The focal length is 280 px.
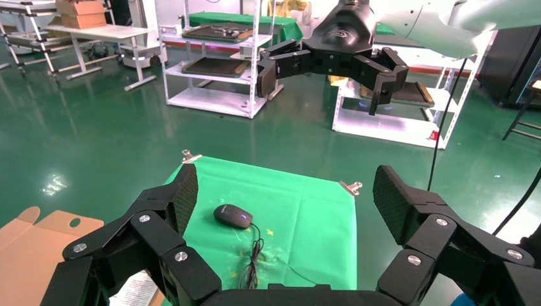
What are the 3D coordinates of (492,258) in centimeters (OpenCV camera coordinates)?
(7.3, 3.5, 9.0)

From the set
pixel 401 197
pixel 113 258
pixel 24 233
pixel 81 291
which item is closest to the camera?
pixel 81 291

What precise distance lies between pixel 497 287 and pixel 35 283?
2.545 feet

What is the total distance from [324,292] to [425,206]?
0.070 m

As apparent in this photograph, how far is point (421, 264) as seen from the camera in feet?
0.270

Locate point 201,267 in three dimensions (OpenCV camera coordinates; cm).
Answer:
(-2.0, 3.4, 8.2)

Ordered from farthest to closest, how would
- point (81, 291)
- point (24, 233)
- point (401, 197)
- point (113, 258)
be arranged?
point (24, 233) > point (401, 197) > point (113, 258) > point (81, 291)

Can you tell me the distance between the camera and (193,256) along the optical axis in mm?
87

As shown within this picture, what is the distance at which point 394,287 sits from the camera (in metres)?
0.074

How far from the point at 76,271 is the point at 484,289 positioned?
131mm

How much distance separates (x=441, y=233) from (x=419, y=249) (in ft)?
0.048

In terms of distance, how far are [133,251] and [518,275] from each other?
0.406ft

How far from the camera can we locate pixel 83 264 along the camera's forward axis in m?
0.084

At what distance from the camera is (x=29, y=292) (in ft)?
1.824

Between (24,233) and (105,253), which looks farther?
(24,233)

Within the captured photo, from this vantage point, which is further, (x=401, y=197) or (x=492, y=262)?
(x=401, y=197)

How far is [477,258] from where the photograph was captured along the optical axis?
0.094 metres

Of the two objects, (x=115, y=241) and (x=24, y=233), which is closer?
(x=115, y=241)

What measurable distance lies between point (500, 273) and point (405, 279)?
0.117ft

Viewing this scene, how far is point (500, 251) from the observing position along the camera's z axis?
9.1 cm

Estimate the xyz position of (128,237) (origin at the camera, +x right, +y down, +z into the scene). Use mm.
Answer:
(-54, 32, 105)

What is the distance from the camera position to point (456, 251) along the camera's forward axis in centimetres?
9.8

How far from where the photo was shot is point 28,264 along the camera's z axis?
1.992ft
